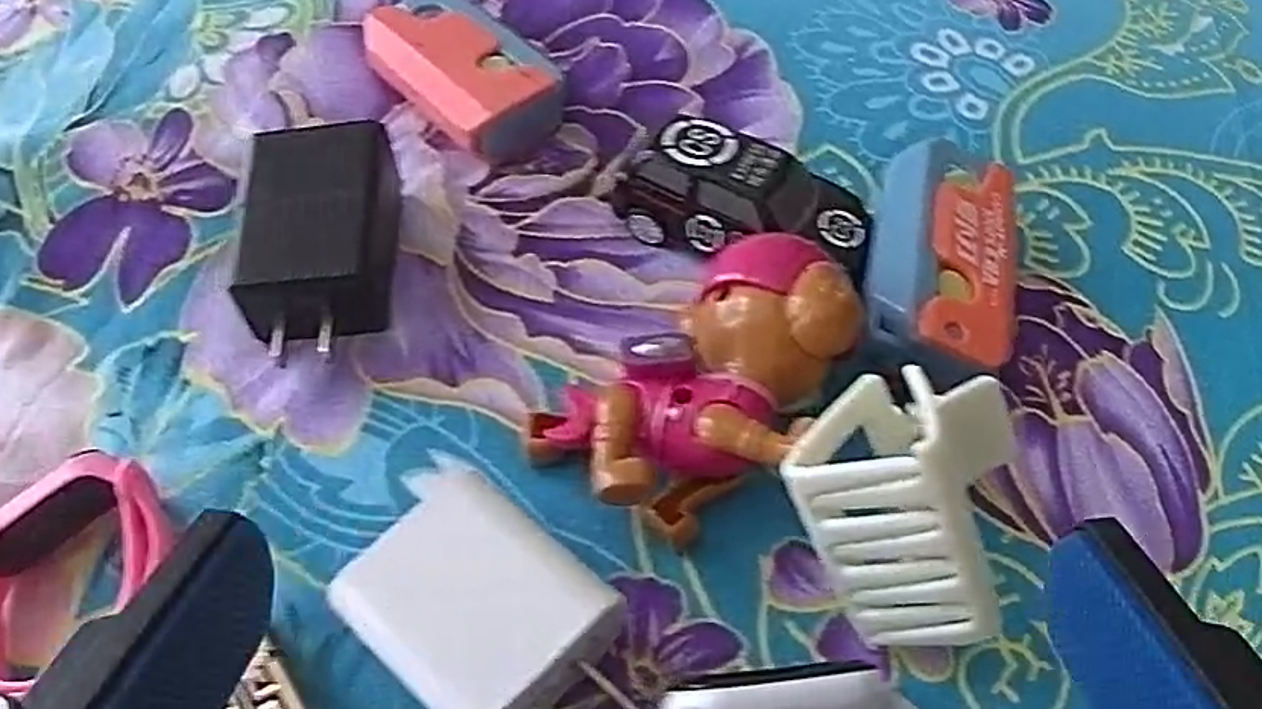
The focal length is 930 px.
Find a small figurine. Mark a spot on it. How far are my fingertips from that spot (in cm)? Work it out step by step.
Where the fingertips would meet: at (651, 489), depth ≈ 13.1 cm
Small figurine: at (697, 398), depth ≈ 19.4 cm
Ahead = object depth − fingertip depth = 19.4 − 13.1 = 6.3 cm
Right of the fingertips ≈ 1.0 cm
Down from the fingertips ≈ -0.3 cm
Total distance = √(ahead² + right² + down²) = √(6.3² + 1.0² + (-0.3)²) = 6.4 cm
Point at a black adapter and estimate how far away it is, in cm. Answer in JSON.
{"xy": [318, 220], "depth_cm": 22.1}
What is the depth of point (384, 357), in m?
0.227
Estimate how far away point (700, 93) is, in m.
0.295
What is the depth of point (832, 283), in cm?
19.8
